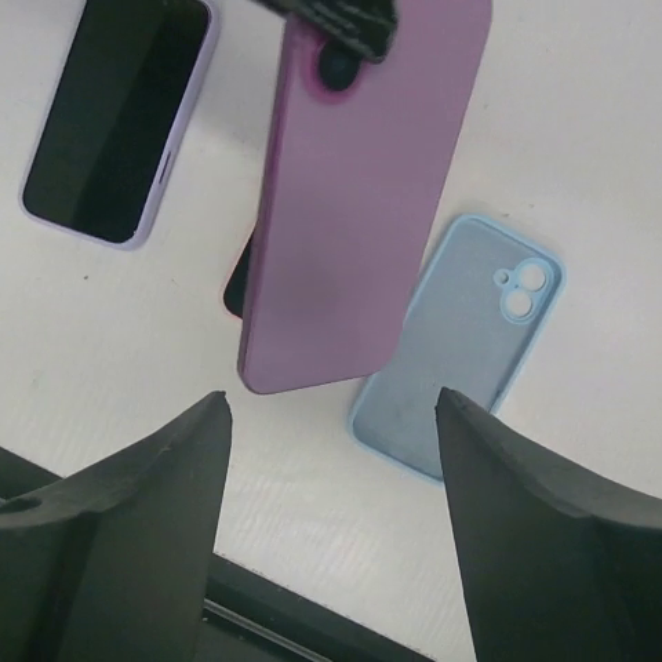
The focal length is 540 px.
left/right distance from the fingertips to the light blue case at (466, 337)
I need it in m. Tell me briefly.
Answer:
0.078 m to the right, more or less.
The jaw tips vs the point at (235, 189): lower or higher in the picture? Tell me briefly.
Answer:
The jaw tips are lower in the picture.
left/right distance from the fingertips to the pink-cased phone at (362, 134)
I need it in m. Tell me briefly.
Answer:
0.009 m to the right, more or less.
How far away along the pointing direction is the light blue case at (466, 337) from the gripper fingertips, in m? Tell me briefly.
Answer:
0.122 m.
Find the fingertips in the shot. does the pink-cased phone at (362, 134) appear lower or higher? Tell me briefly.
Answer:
In the shot, the pink-cased phone at (362, 134) appears higher than the fingertips.
